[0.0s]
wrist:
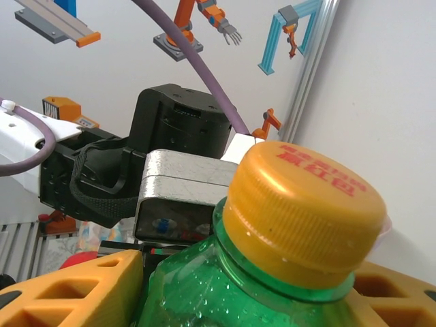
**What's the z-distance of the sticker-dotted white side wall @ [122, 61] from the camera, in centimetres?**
62.3 cm

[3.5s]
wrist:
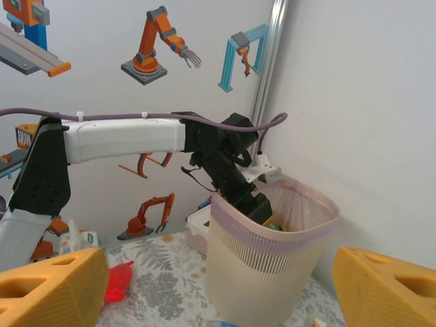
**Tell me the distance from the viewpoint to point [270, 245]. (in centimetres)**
48.2 cm

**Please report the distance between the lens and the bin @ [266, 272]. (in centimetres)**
51.1 cm

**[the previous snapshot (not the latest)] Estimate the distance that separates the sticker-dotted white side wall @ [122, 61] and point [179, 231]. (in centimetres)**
61.0 cm

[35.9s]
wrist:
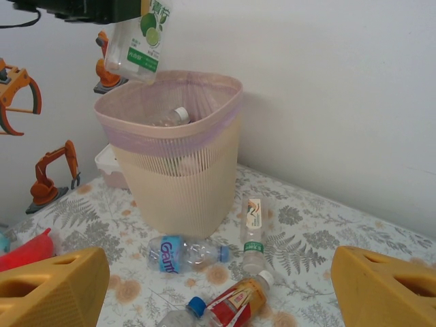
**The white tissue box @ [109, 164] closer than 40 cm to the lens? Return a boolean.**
false

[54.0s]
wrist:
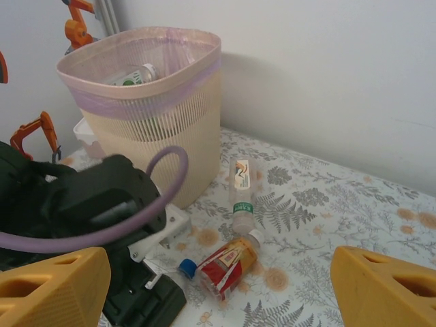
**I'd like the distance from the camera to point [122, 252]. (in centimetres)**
26.8 cm

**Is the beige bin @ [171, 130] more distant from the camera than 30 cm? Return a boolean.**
true

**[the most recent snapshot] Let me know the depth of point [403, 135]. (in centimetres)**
58.0 cm

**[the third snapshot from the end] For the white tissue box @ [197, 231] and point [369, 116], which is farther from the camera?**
the white tissue box @ [197, 231]

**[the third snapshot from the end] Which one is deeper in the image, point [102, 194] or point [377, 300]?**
point [102, 194]

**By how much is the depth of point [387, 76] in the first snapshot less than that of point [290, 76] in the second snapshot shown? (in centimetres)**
24.1 cm

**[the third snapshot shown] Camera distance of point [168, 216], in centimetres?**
54.1 cm

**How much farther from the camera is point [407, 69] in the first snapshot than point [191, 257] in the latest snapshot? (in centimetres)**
12.6 cm

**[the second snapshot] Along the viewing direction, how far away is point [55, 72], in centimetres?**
61.7 cm

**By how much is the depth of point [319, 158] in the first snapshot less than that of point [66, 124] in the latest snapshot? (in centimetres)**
72.8 cm

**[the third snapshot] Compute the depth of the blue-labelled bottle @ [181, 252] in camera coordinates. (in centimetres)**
52.7 cm

